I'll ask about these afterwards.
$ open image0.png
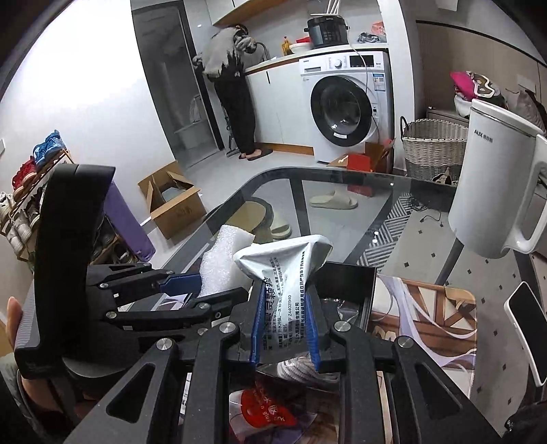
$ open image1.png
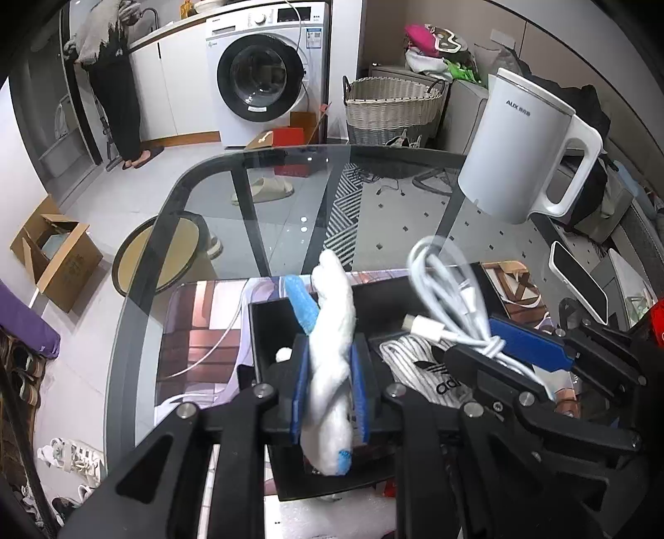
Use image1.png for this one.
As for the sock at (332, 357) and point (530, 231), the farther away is point (530, 231).
